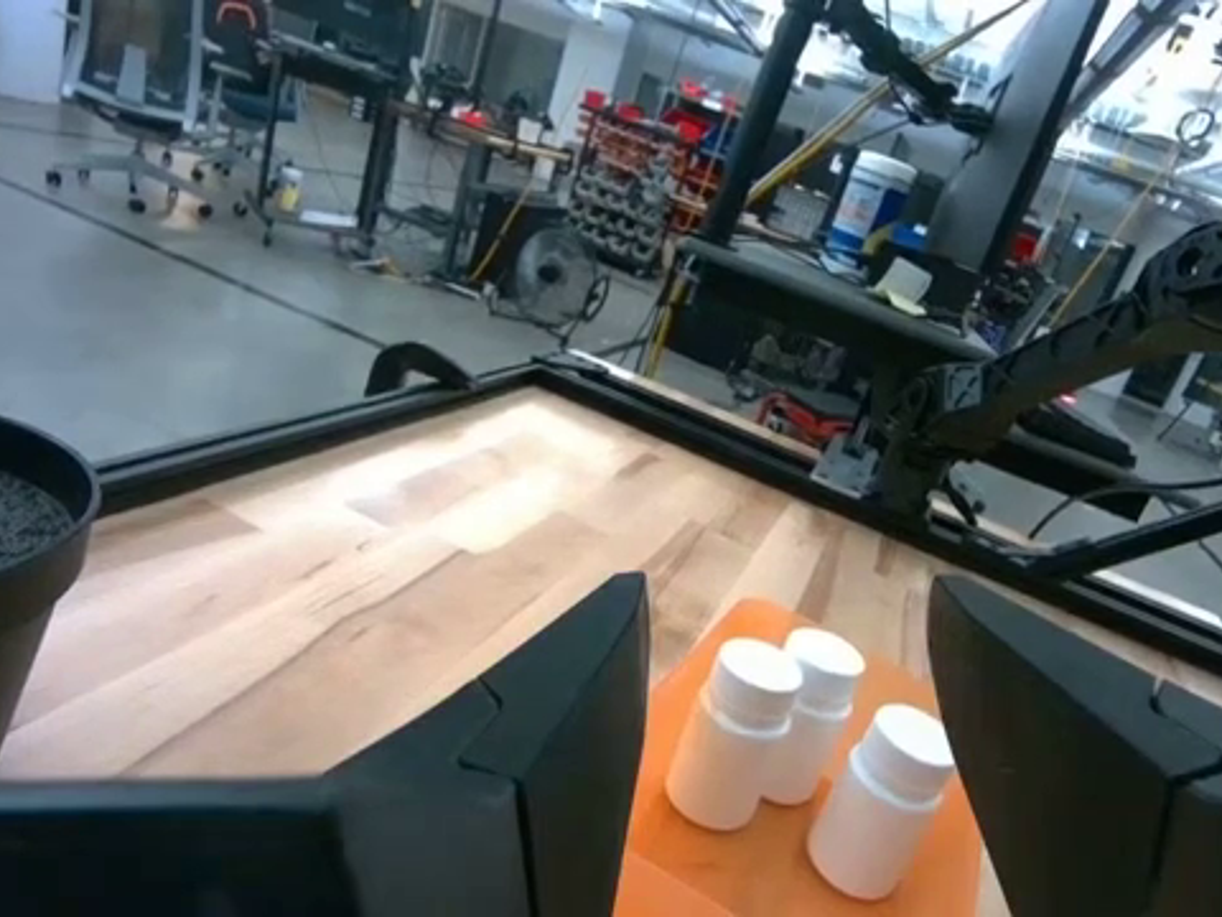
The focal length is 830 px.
Query: Jaw opening for the round cap at 752,686? Answer in cm. Tell me briefly.
Result: About 3.2 cm across.
